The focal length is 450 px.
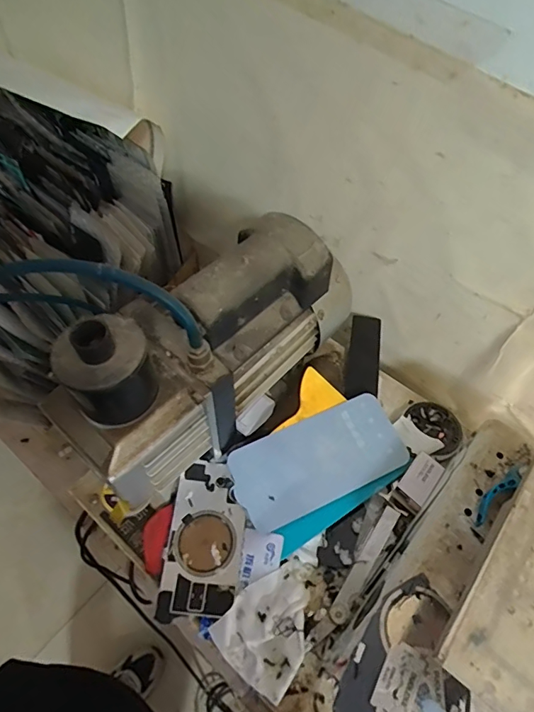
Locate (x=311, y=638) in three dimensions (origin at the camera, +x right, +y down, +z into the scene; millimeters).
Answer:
(35, 222, 351)

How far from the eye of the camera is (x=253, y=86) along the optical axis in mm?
481

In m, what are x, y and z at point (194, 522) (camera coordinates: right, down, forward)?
(-0.065, 0.149, 0.401)

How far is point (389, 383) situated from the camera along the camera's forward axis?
49.8 centimetres

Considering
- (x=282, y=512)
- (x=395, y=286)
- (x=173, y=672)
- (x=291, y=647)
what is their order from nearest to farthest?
(x=291, y=647)
(x=282, y=512)
(x=395, y=286)
(x=173, y=672)

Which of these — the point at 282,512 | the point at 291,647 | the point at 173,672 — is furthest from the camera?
the point at 173,672

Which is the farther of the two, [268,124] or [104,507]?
[268,124]

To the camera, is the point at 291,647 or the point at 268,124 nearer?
the point at 291,647

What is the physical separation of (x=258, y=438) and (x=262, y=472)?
0.033m

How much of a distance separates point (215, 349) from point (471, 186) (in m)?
0.257

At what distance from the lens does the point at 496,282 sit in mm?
418

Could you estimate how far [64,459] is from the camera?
0.720m

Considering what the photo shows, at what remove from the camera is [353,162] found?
448 millimetres

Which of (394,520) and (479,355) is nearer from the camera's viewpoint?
(394,520)

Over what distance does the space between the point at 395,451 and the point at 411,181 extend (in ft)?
0.833

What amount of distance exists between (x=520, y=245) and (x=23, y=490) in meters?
1.638

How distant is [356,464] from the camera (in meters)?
0.416

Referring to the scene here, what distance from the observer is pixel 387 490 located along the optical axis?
41.7cm

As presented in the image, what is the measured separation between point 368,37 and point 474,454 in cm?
35.5

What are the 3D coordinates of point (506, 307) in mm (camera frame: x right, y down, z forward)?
(228, -46, 428)

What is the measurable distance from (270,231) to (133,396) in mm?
172

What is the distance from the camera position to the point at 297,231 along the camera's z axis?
0.369 m

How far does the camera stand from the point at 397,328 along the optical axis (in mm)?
535
